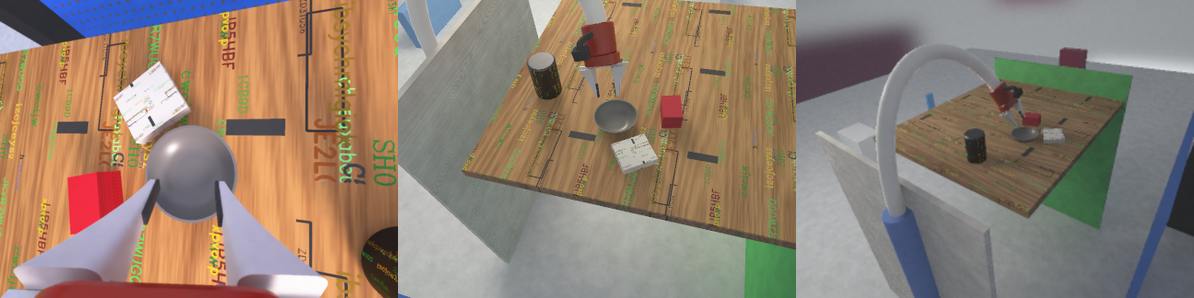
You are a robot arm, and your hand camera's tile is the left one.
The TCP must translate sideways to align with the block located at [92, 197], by 12 cm to the left.
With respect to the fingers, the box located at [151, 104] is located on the left.
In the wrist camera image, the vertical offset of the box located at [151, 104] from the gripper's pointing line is 4 cm up.
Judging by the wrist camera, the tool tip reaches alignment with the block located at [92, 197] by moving down.
